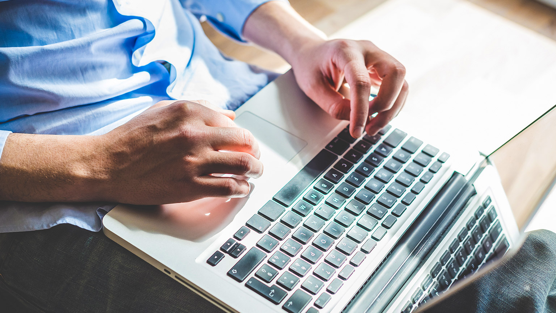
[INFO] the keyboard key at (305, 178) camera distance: 611 mm.
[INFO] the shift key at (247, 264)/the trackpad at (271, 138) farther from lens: The trackpad.
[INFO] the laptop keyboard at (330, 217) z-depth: 575 mm.
